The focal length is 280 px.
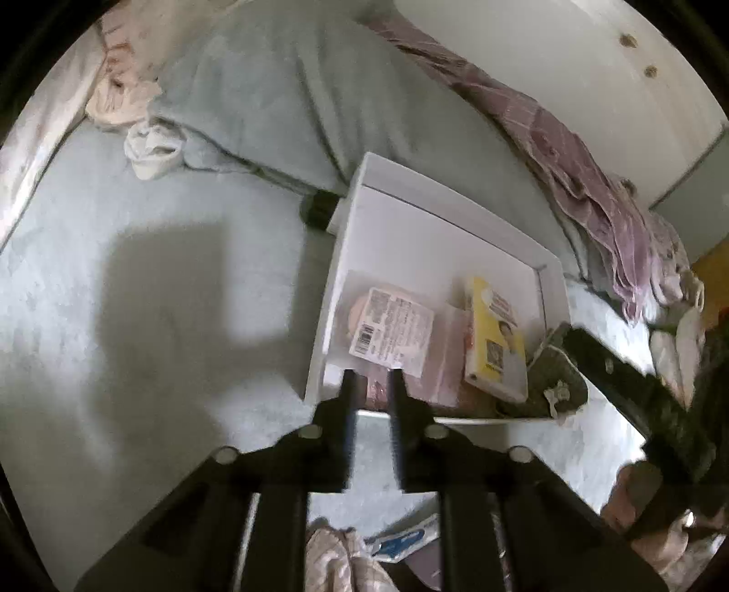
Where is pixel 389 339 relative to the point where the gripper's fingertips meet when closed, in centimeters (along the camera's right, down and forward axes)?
(1.2, -1.3, 4.5)

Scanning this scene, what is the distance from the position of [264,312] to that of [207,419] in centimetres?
8.2

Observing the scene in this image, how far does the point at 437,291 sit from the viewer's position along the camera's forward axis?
232 millimetres

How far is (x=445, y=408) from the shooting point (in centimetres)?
17.0

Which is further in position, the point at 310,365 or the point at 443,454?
the point at 310,365

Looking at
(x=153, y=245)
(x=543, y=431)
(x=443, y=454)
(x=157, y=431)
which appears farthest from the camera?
(x=543, y=431)

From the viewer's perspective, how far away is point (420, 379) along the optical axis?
6.72 inches

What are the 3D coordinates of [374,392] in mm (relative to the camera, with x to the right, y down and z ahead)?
(2, 55, 170)

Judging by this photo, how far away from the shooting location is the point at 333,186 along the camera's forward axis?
228 millimetres

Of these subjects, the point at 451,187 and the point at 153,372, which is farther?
the point at 451,187

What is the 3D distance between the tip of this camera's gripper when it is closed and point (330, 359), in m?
0.052

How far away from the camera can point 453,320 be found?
19.7 centimetres

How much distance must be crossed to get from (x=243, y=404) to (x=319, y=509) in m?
0.083

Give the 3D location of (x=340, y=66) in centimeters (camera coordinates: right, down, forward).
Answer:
(-2.4, -19.0, 16.2)

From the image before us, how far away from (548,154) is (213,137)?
0.386 metres

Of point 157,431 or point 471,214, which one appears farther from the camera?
point 471,214

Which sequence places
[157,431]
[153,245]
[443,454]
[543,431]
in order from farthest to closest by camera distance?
1. [543,431]
2. [153,245]
3. [157,431]
4. [443,454]

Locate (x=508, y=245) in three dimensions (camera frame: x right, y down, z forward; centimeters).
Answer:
(15.6, -6.8, 28.4)

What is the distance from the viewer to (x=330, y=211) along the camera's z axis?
22.7cm

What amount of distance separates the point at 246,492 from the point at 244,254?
0.571 feet

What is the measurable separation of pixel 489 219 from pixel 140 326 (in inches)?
12.45

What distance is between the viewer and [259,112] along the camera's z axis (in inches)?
6.93

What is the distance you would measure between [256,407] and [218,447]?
0.037 m

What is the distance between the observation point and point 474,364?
0.580ft

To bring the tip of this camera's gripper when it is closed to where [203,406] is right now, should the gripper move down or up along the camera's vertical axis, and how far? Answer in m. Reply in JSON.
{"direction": "down", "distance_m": 0.028}

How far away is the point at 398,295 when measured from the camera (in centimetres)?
19.0

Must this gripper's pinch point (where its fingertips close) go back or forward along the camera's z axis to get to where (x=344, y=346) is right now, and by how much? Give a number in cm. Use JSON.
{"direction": "forward", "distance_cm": 4.0}
